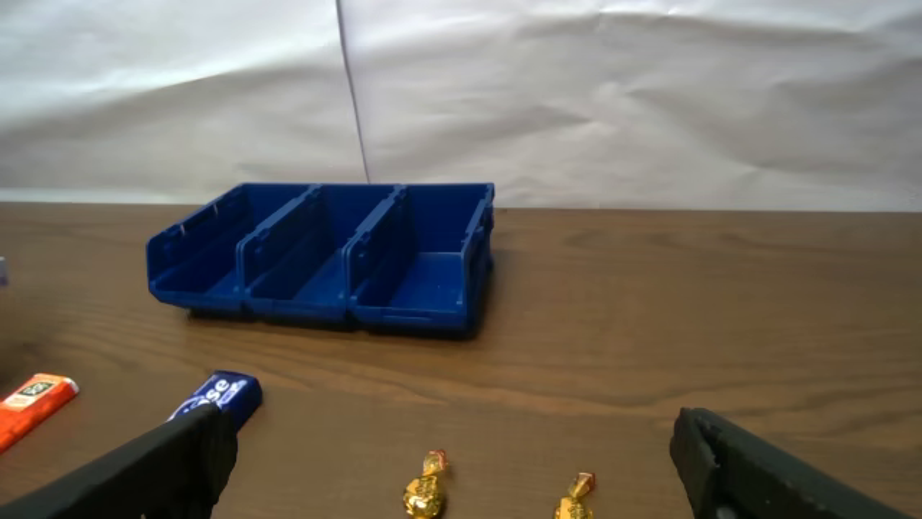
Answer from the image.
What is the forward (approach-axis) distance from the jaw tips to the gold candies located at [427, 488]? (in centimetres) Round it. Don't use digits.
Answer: Ten centimetres
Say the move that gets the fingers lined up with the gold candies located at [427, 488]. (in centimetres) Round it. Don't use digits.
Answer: Left by two centimetres; down by sixteen centimetres
